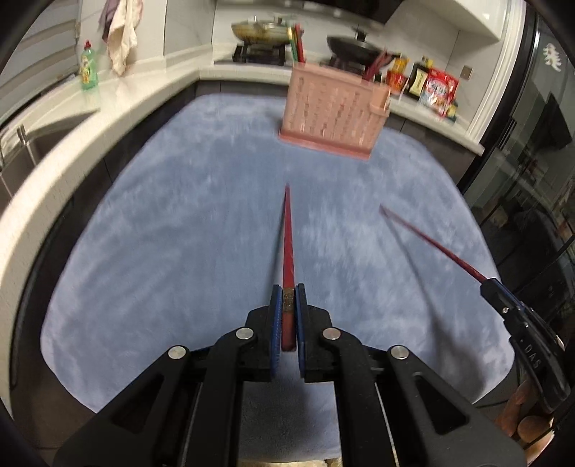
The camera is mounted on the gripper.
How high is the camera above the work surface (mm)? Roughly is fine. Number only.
191

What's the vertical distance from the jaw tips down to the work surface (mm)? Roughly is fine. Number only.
69

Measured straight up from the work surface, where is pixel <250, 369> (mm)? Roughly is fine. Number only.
110

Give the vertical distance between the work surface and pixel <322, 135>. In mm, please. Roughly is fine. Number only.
25

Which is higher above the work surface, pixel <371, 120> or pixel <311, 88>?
pixel <311, 88>

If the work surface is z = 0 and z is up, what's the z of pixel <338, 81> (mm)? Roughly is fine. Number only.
131

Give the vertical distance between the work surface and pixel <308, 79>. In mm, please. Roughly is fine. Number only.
122

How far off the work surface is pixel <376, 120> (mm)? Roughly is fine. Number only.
83

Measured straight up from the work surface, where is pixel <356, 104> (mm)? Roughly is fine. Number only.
101

